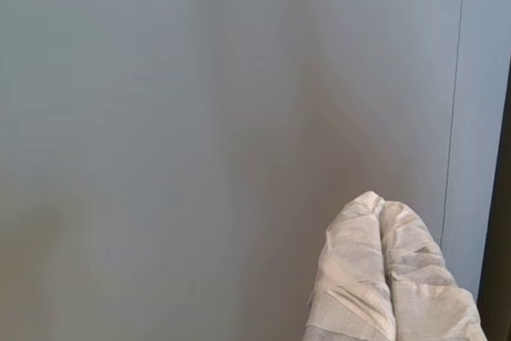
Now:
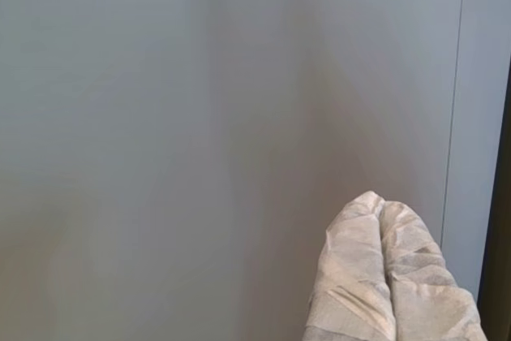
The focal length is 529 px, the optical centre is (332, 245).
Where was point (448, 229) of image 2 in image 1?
[448, 229]
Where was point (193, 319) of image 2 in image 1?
[193, 318]
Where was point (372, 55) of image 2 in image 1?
[372, 54]
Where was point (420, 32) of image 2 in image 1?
[420, 31]
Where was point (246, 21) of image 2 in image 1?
[246, 21]
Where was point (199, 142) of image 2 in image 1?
[199, 142]
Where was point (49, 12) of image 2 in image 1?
[48, 12]
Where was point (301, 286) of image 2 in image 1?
[301, 285]
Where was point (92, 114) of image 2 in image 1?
[91, 114]
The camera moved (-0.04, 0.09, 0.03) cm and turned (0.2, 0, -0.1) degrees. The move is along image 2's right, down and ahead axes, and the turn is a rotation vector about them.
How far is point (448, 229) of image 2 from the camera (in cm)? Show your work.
Same point in image 1: (448, 229)
Lens distortion: small
Corrected for the turn = (448, 229) rotated by (-0.2, 0, 0.1) degrees = (448, 231)
Shift in y = 231 - 229 = 2 px, too small to triangulate
Depth ≈ 53.9 cm
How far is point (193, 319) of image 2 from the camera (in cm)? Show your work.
Same point in image 1: (193, 318)
Lens distortion: small
Corrected for the turn = (193, 318) rotated by (-0.2, 0, 0.1) degrees = (193, 320)
Shift in y = 320 - 319 = 1 px, too small to triangulate
Depth ≈ 41.2 cm
